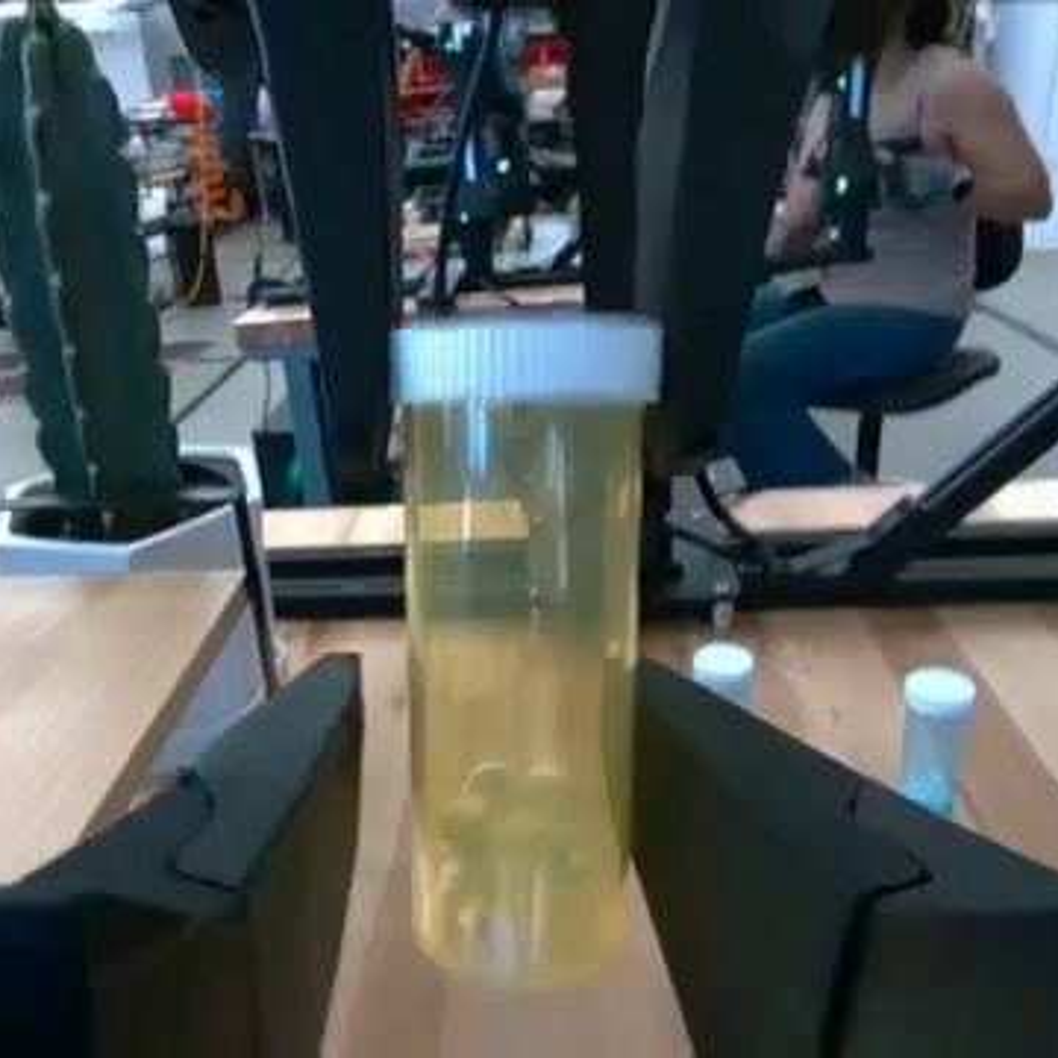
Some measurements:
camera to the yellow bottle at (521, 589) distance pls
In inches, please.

roughly 3.6 in

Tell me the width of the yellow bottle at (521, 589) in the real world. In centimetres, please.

roughly 2.3 cm

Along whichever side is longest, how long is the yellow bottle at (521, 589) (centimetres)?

roughly 6.5 cm

